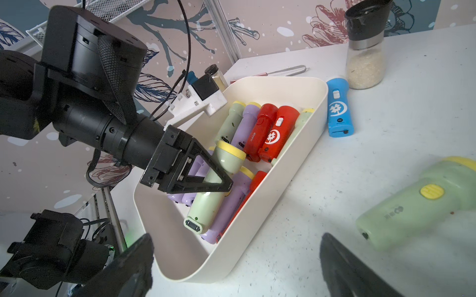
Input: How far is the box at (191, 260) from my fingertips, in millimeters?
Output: Roughly 204 millimeters.
